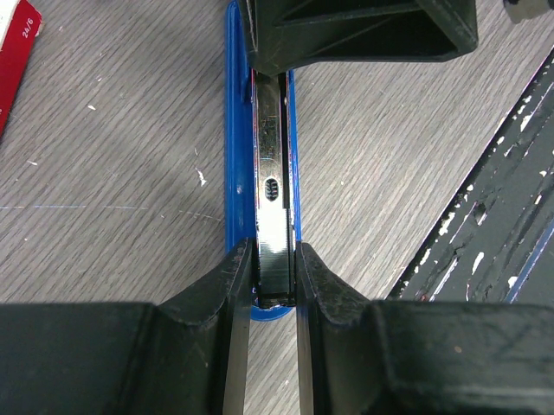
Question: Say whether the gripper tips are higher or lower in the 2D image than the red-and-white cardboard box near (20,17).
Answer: lower

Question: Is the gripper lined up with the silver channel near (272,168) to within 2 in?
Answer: yes

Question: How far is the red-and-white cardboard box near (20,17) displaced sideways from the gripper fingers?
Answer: 3.9 in left

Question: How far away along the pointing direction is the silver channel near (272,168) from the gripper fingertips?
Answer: 0.8 in

